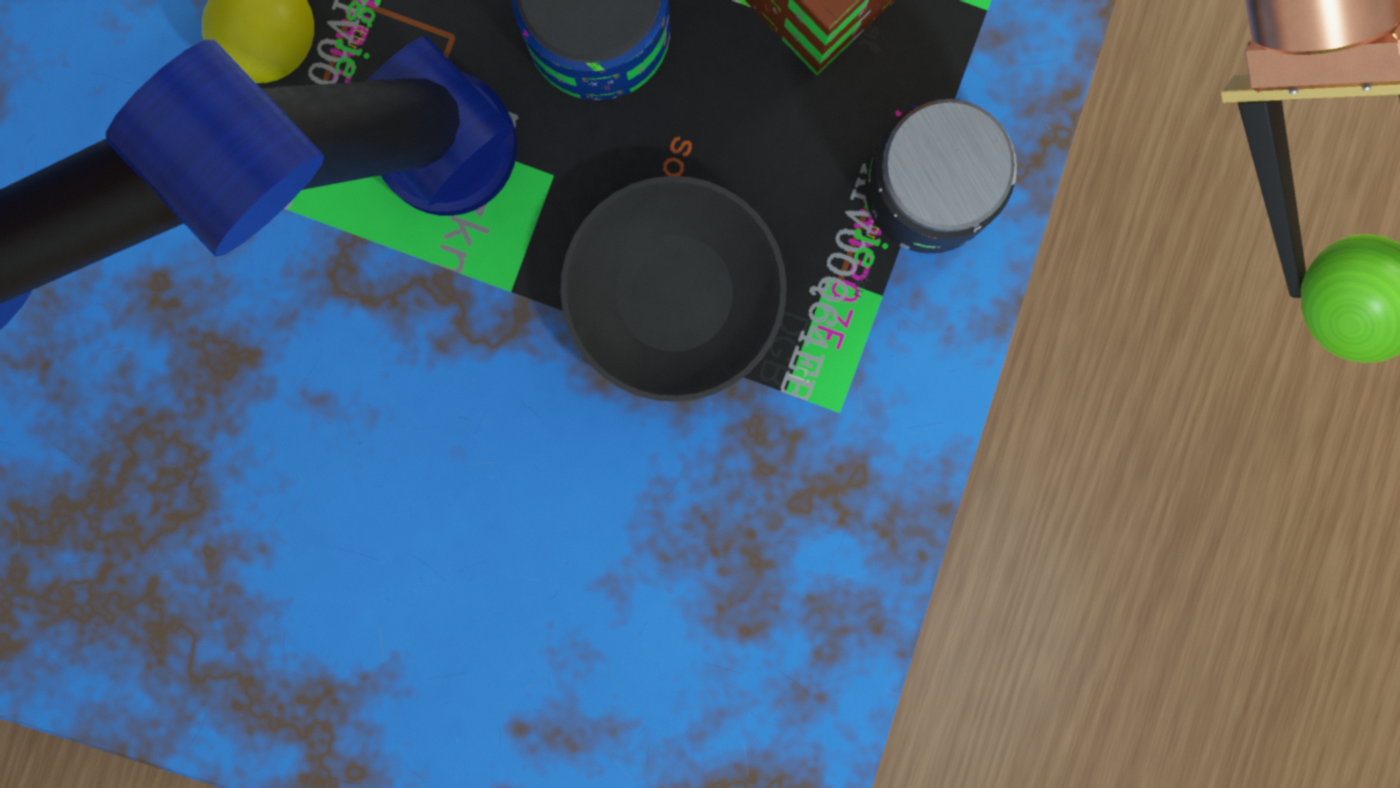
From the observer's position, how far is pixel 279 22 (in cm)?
151.7

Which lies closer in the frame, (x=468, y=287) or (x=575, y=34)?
(x=575, y=34)

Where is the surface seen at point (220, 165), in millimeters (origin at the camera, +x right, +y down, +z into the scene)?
(-175, -84, 1105)

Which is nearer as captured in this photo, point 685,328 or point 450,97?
point 450,97

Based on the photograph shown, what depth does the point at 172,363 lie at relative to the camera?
1566 millimetres

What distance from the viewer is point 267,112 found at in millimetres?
1119

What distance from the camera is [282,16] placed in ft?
4.981

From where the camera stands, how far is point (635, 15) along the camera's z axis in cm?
143.1

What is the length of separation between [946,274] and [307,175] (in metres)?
0.508

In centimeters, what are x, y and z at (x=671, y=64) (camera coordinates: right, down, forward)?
(-1.5, -17.1, 156.9)

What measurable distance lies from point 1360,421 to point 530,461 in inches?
37.61

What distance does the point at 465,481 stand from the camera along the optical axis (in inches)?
61.58

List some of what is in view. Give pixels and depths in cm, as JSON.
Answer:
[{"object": "jar", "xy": [940, 175], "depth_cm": 144.1}, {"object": "bowl", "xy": [673, 288], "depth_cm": 156.2}]

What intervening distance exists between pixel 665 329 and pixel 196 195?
1.587ft

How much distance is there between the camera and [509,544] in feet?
5.129

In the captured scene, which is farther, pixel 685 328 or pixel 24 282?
pixel 685 328

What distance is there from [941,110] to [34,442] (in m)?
0.503

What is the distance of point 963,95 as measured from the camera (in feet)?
5.148
